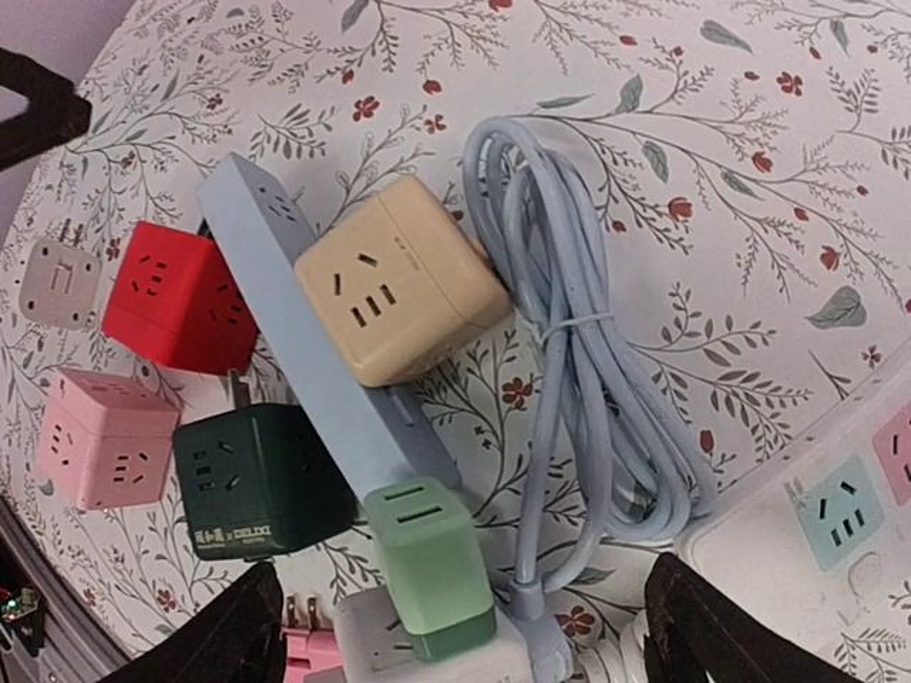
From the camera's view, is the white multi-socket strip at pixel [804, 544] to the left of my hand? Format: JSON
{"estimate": false}

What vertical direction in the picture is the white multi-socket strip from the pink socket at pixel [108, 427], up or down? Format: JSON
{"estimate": "down"}

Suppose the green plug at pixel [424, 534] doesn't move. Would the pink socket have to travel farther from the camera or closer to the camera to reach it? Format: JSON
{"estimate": "closer"}

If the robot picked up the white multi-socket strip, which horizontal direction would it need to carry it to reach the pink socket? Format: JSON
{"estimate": "left"}

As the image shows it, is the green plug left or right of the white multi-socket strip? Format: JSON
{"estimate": "left"}

